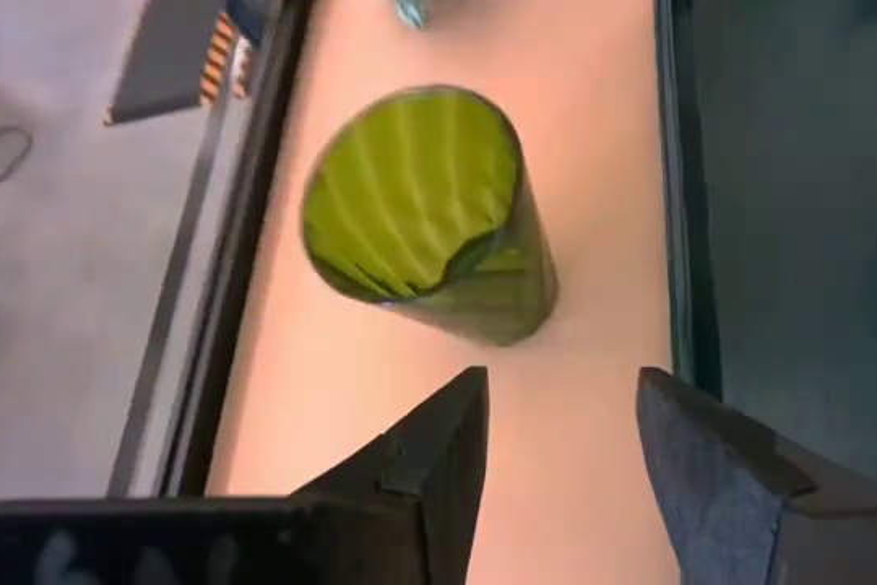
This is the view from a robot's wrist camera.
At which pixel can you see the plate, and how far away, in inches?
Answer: I can't tell, because I don't see any plate.
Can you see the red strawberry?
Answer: No
left or right of the gripper, the olive-green cup seen at (426, 212)? Answer in a sentence.
Answer: With the gripper as reference, the olive-green cup seen at (426, 212) sits to the left.
